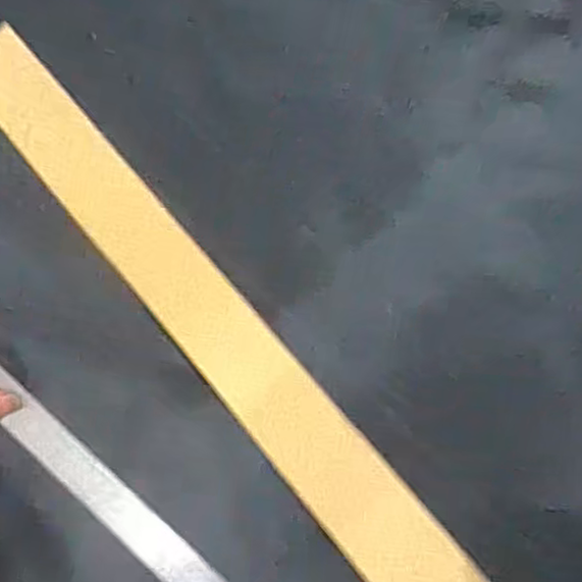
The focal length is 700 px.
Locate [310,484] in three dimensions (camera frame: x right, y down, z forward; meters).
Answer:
(0.014, 0.138, 0.491)

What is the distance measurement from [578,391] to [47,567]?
0.41m

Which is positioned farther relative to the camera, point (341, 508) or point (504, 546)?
point (504, 546)

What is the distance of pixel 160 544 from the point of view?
482mm

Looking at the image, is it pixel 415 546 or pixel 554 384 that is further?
pixel 554 384

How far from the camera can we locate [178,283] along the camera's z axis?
51.7 cm

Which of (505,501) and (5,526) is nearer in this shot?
(5,526)

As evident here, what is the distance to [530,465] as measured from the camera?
54.8cm

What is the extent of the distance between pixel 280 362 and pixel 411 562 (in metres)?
0.17

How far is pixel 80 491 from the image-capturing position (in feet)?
1.61

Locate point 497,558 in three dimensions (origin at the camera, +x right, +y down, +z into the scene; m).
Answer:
(0.161, 0.209, 0.543)

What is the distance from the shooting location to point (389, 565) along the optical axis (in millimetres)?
482

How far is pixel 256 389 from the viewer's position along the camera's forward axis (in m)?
0.51

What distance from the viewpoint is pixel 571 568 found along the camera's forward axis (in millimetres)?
493

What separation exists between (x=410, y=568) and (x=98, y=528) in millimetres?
226

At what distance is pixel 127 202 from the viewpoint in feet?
1.74

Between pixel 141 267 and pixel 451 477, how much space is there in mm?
311

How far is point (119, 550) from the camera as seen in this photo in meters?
0.48

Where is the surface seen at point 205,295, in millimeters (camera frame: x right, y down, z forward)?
(-63, 3, 515)

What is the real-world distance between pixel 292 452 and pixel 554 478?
19.9 cm

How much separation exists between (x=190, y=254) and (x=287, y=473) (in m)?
0.18
